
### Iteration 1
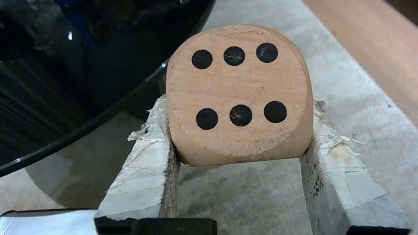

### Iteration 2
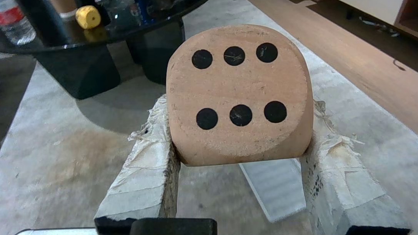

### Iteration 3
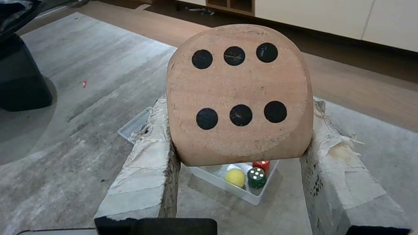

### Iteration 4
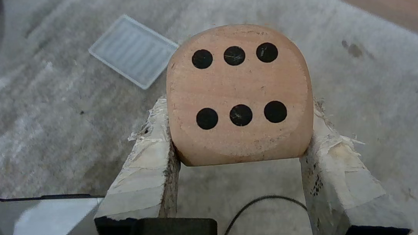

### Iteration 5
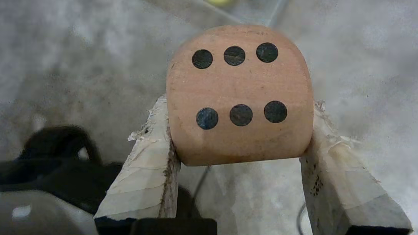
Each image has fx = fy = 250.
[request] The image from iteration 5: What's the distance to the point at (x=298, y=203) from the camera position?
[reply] 55.0 centimetres from the camera.
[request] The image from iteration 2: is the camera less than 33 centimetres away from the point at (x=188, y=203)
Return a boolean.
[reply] false

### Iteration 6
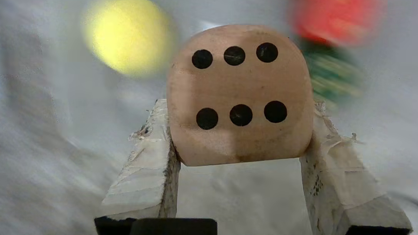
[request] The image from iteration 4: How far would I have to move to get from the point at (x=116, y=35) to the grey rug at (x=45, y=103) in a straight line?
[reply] Approximately 31.9 centimetres.
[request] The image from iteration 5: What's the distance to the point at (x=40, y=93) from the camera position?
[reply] About 50.9 centimetres from the camera.
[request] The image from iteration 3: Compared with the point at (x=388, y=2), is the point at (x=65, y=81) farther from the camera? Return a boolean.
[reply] true
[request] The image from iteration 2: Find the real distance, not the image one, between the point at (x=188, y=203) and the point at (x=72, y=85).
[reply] About 79.5 centimetres, straight-line.
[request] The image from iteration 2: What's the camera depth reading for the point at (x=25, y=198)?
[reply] Estimated at 86.7 centimetres.
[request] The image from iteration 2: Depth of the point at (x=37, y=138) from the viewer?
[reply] That's 107.5 centimetres.
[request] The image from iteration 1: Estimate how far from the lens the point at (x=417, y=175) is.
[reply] 65.3 centimetres, roughly.
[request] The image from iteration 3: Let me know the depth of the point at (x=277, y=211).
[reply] Depth: 72.3 centimetres.
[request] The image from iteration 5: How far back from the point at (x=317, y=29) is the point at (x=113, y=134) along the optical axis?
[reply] About 9.4 centimetres.
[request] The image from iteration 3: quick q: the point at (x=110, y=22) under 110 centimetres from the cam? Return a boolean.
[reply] false
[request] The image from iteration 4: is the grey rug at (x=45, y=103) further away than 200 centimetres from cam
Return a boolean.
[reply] false
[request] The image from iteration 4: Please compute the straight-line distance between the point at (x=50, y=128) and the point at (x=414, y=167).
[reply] My estimate is 103.1 centimetres.
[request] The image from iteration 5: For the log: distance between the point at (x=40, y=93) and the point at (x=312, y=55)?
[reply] Estimated: 54.1 centimetres.
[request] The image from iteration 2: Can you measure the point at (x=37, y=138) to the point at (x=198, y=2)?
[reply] 88.2 centimetres
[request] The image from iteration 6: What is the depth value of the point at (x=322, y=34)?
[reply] Estimated at 19.5 centimetres.
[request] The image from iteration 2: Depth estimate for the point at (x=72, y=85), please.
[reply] 115.2 centimetres from the camera.
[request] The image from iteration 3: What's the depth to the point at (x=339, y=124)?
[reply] The depth is 92.1 centimetres.
